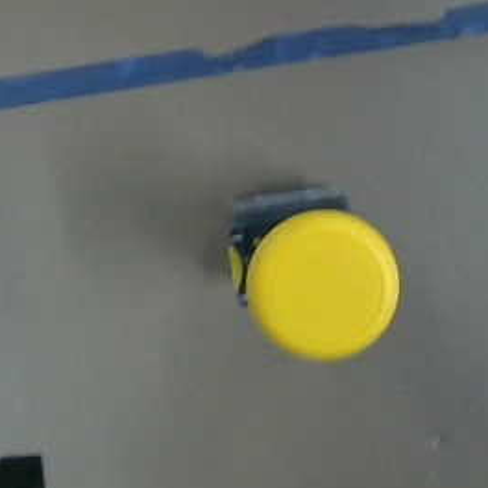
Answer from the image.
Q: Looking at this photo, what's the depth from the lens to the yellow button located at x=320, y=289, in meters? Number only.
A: 0.212
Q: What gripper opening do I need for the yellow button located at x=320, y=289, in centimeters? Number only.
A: 3.7
